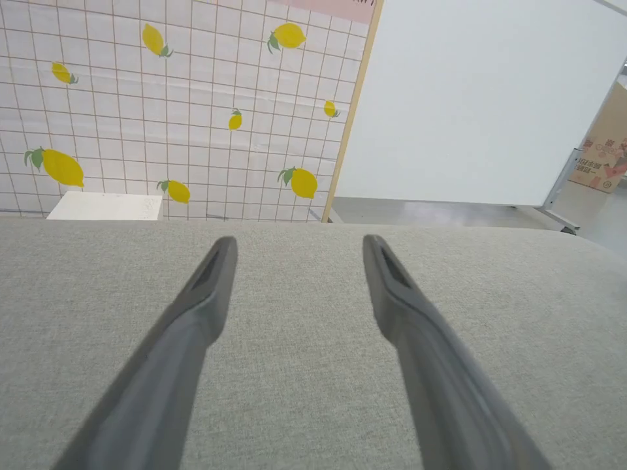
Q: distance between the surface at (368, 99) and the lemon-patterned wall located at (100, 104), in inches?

about 28.4in

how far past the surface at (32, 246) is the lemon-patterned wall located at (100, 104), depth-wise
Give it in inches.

about 15.1in

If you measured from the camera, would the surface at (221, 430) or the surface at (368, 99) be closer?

the surface at (221, 430)

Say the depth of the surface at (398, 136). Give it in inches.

about 42.2in

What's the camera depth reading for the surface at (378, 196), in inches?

about 46.8in

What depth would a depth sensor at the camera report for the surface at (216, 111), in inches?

about 28.4in

